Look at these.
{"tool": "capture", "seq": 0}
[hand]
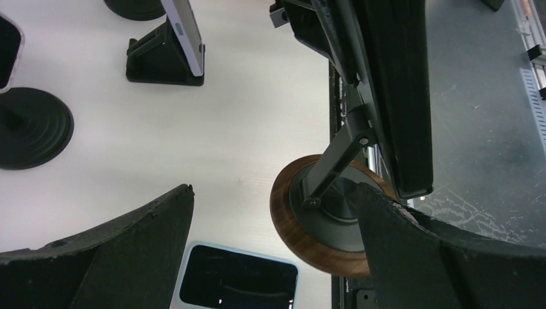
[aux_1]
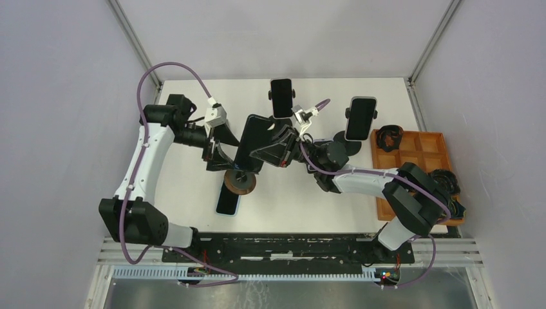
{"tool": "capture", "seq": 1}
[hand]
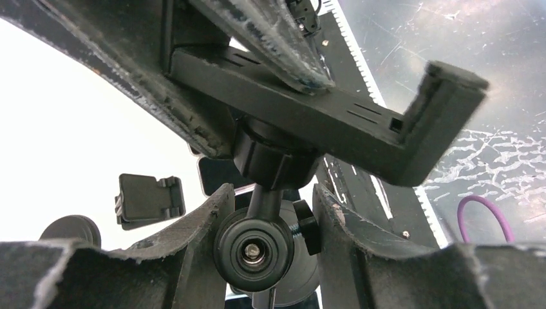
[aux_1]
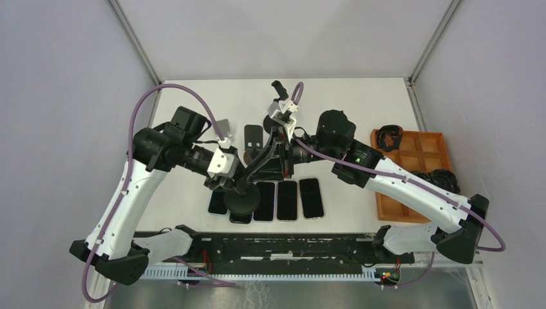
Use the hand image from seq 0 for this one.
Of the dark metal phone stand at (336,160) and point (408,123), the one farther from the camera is the dark metal phone stand at (336,160).
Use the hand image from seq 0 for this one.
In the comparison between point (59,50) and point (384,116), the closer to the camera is point (384,116).
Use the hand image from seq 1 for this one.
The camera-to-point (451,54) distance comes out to 47.0 cm.
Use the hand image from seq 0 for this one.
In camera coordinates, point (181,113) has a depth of 42.0 cm.
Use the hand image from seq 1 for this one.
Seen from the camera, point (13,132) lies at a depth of 55.5 cm.
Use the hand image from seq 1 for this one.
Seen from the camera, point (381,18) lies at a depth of 50.4 cm.
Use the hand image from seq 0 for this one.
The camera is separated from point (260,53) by 49.1 cm.
